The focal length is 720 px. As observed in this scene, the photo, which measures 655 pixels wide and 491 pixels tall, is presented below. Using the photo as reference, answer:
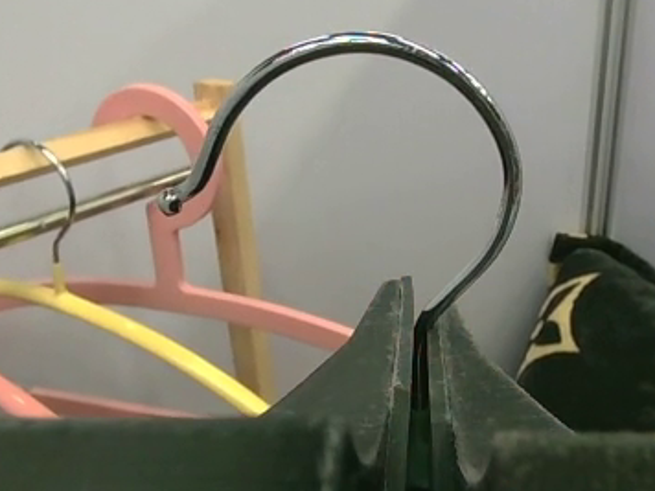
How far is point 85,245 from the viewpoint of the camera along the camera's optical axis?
58.3 cm

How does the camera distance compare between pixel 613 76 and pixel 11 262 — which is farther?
pixel 613 76

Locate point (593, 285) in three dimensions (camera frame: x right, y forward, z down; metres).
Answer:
(0.295, 0.769, 0.045)

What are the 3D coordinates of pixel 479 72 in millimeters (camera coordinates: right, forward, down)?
(157, 722, -178)

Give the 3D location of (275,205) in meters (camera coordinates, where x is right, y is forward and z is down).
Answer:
(-0.045, 0.656, -0.037)

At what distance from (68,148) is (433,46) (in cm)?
42.5

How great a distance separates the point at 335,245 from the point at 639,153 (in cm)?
39.1

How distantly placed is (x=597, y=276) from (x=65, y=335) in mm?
539

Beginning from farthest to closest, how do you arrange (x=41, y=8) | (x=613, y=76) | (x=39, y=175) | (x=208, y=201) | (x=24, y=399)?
(x=613, y=76) → (x=41, y=8) → (x=208, y=201) → (x=39, y=175) → (x=24, y=399)

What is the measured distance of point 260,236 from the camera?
66.0 centimetres

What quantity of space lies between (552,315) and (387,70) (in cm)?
32.8

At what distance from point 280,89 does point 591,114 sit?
40.9 cm

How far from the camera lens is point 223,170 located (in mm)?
421

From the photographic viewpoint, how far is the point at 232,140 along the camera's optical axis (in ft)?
1.362

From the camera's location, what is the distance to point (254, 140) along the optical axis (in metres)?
0.626

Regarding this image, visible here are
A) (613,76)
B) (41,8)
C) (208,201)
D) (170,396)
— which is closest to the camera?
(208,201)

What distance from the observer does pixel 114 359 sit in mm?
629

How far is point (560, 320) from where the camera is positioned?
0.759m

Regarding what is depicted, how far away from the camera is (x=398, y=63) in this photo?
670 mm

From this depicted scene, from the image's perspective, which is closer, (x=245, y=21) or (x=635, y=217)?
(x=245, y=21)

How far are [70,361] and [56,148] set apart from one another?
30.5 cm

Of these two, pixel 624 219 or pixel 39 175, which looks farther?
pixel 624 219

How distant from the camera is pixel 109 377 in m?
0.632
